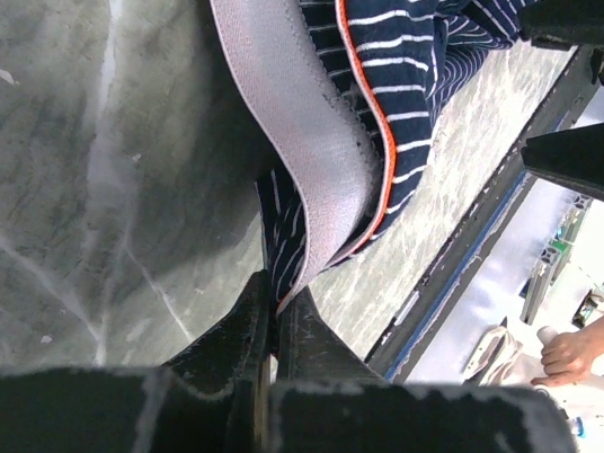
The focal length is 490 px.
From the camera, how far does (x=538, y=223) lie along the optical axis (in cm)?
62.7

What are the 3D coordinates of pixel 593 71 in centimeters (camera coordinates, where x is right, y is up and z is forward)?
(27.3, 14.5, 45.1)

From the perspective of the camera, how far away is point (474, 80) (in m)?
0.26

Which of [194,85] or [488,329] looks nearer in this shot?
[194,85]

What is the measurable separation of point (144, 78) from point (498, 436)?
10.5 cm

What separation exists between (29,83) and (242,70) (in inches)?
1.70

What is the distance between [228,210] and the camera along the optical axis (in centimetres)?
15.5

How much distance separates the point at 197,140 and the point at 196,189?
0.01 metres

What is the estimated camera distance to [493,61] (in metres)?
0.27

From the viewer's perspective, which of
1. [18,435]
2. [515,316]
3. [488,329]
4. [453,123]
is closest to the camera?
[18,435]

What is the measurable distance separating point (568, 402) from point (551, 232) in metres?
0.46

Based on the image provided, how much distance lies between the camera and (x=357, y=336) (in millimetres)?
307

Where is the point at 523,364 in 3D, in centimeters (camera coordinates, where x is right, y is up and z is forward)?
(53.0, -33.0, 115.3)

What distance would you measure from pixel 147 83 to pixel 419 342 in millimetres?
355

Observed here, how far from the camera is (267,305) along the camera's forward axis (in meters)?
0.11

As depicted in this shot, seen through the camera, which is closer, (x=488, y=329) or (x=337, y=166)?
(x=337, y=166)

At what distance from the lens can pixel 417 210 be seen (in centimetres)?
28.3

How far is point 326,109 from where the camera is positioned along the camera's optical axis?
0.365 ft

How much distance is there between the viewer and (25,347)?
0.12 metres

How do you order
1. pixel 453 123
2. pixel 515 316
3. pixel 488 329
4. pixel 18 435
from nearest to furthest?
pixel 18 435 → pixel 453 123 → pixel 488 329 → pixel 515 316

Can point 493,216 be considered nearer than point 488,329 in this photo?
Yes

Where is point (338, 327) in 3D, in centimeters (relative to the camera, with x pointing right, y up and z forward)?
(2.1, -5.7, 27.3)

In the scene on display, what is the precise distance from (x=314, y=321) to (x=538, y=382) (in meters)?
1.11
